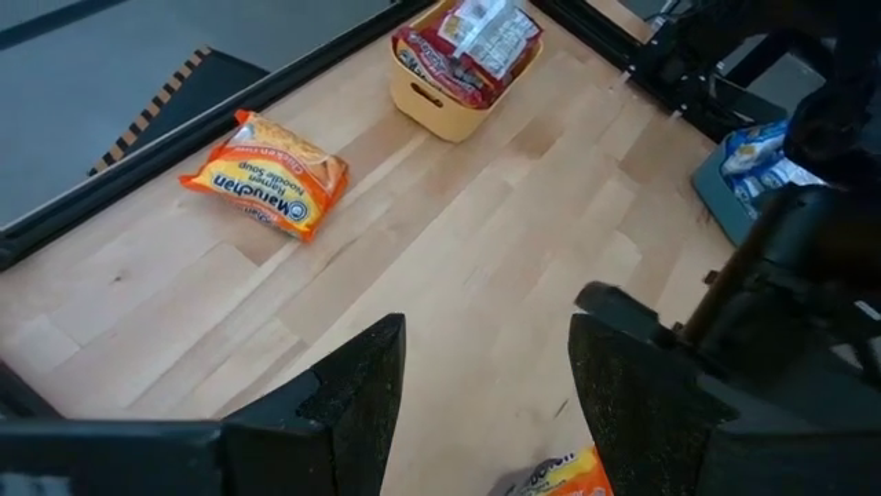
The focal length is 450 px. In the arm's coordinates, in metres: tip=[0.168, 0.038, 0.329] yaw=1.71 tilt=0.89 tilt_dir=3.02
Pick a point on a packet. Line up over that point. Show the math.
Packet: pixel (270, 172)
Going straight down, the gripper lands at: (340, 450)
Offset right in the picture ~ -0.102 m
Offset up in the picture ~ 0.248 m
Picture right, in the arm's axes = (cos(yaw), sin(yaw)) = (cos(1.71), sin(1.71)) = (-0.139, 0.990)
Picture up, in the arm's axes = (-sin(yaw), cos(yaw)) = (-0.990, -0.139)
Move = offset right * picture right + offset up * picture up = -0.102 * (-0.139, 0.990) + 0.248 * (-0.990, -0.139) = (-0.231, -0.135) m
New position = tip + move = (0.168, 0.038) + (-0.231, -0.135) = (-0.063, -0.097) m
Distance to move = sqrt((-0.231)**2 + (-0.135)**2) = 0.268 m
Lined up to begin with (within 0.02 m)? 0.268 >= 0.02, so no
